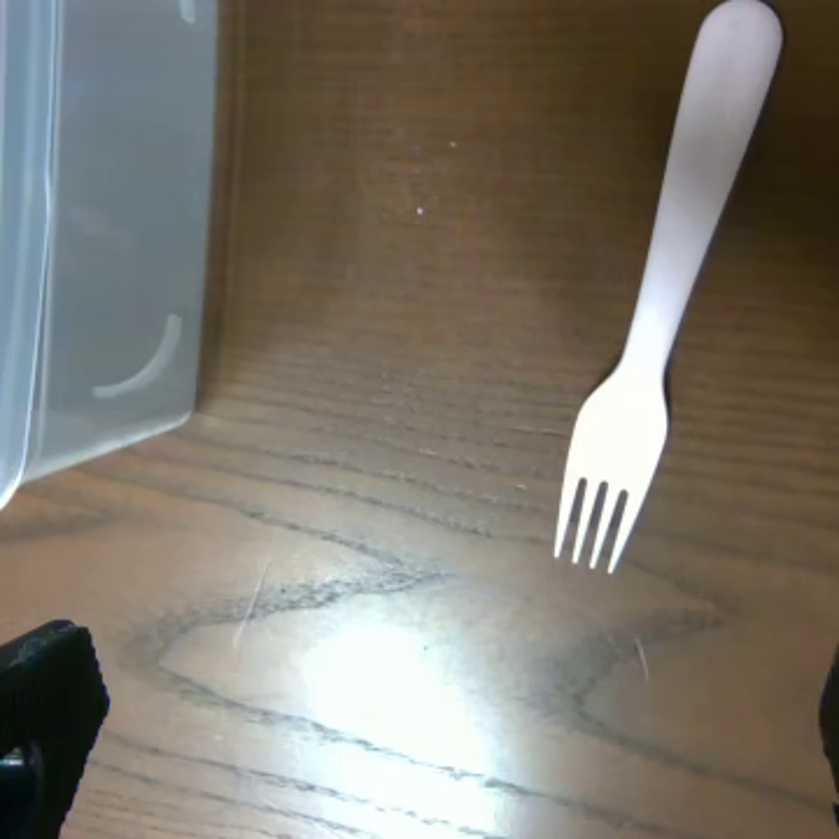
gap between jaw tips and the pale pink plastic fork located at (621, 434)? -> 13.7 cm
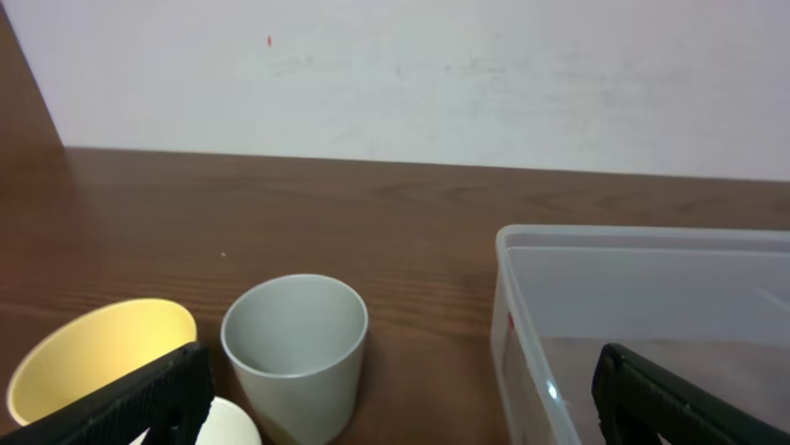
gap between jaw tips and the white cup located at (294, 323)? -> 18.4 cm
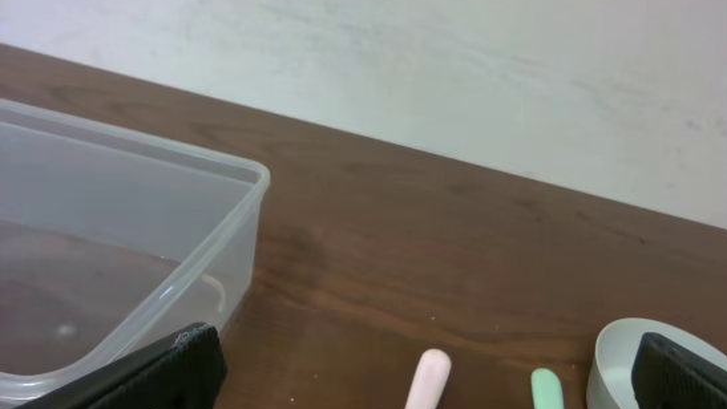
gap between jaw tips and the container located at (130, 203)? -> 32.1 cm
